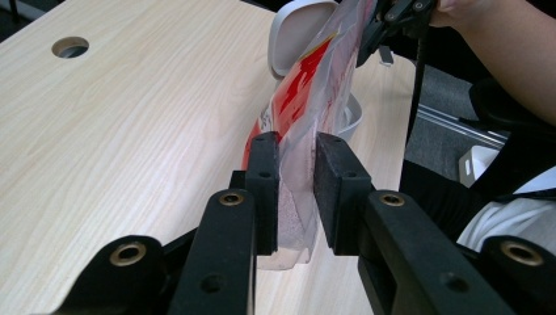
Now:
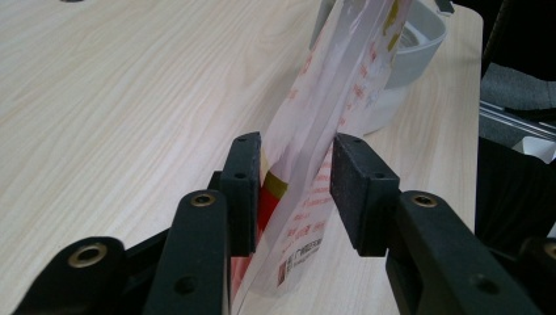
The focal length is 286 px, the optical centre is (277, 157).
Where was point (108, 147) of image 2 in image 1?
[110, 194]
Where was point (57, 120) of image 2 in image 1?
[66, 171]
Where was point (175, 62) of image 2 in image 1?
[161, 116]
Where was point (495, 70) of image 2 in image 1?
[452, 82]
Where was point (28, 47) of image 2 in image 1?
[35, 104]
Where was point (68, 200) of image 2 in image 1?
[82, 240]
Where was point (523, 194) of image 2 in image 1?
[440, 215]
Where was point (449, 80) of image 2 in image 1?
[383, 127]
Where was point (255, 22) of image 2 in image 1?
[227, 76]
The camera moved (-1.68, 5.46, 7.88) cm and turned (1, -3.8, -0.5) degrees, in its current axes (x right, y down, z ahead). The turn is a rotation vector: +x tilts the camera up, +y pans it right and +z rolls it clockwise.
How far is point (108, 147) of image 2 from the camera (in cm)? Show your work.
Match in image 1: (110, 194)
Lens distortion: small
Without the rotation = (110, 194) rotated by (-1, 3.8, 0.5) degrees = (134, 196)
Shift in y = 196 - 147 = 49 px
Pixels from centre = 196 - 157 = 39 px
Depth = (focal length × move down - pixels from centre × move ahead) / shift = (286 × 5.46 - 39 × 7.88) / 49 = (1561.56 - 307.32) / 49 = 1254.24 / 49 = 25.6 cm
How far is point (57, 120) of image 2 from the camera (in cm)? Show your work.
Match in image 1: (66, 171)
Lens distortion: small
Without the rotation = (66, 171) rotated by (-1, 3.8, 0.5) degrees = (94, 174)
Shift in y = 174 - 120 = 54 px
Pixels from centre = 174 - 157 = 17 px
Depth = (focal length × move down - pixels from centre × move ahead) / shift = (286 × 5.46 - 17 × 7.88) / 54 = (1561.56 - 133.96) / 54 = 1427.6 / 54 = 26.4 cm
